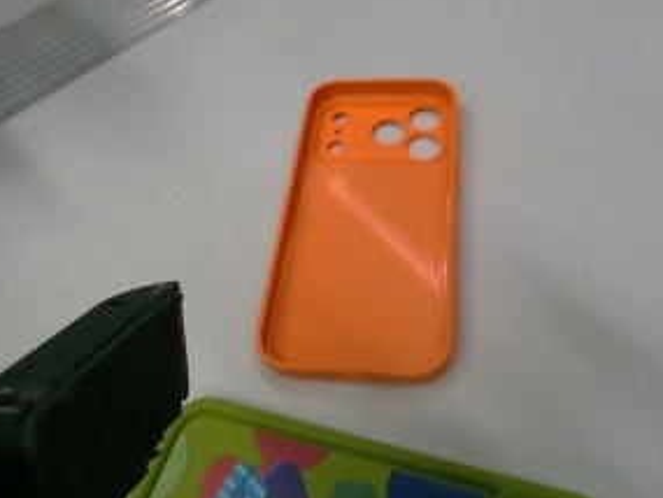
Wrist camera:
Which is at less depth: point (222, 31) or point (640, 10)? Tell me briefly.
Closer: point (640, 10)
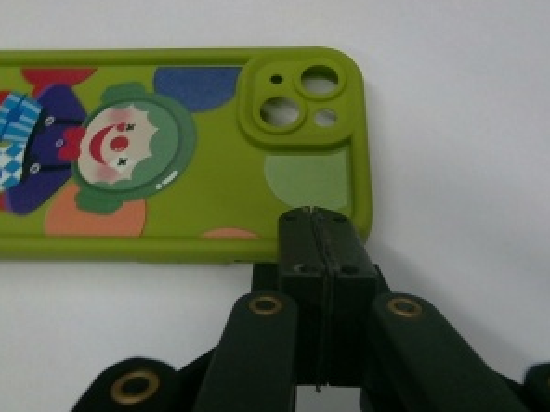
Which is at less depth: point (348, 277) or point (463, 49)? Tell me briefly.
Closer: point (348, 277)
